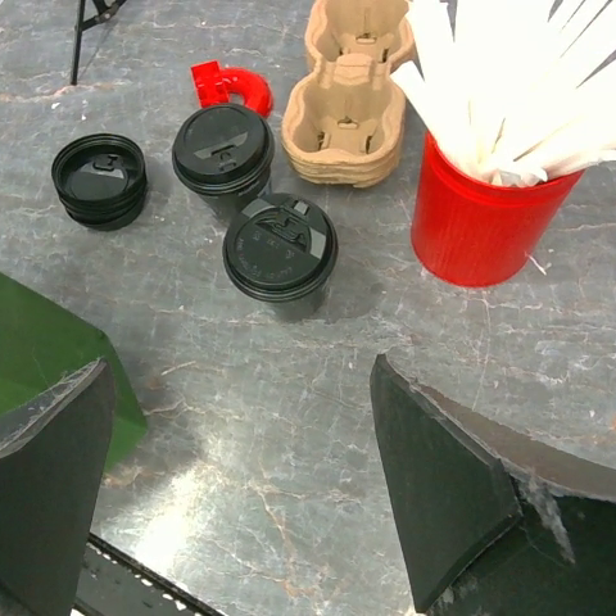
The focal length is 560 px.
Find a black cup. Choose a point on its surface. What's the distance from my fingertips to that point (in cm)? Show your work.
Where the fingertips would meet: at (241, 372), depth ≈ 15.0 cm
Black cup: at (282, 236), depth ≈ 42.7 cm
Forward = object depth − fingertip depth = 42.7 − 15.0 = 27.7 cm
Right of the fingertips ≈ 2.9 cm
Down from the fingertips ≈ -7.3 cm
Total distance = √(forward² + right² + down²) = √(27.7² + 2.9² + (-7.3)²) = 28.8 cm
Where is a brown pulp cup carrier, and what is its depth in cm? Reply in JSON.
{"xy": [343, 127], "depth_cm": 53.7}
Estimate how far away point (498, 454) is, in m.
0.082
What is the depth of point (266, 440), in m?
0.474
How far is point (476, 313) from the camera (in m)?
0.480
